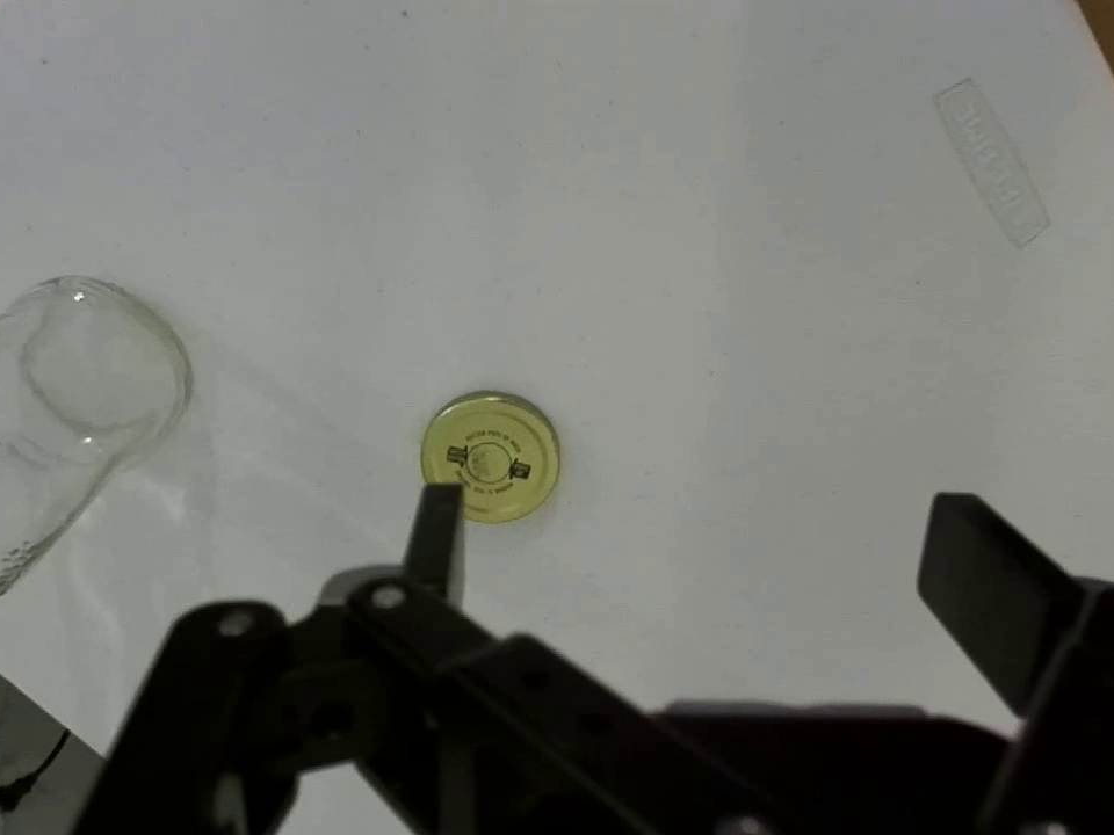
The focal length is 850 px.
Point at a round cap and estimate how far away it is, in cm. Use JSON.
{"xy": [490, 448], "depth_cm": 40.2}
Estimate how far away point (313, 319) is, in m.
0.388
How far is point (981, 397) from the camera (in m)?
0.392
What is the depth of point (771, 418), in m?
0.398
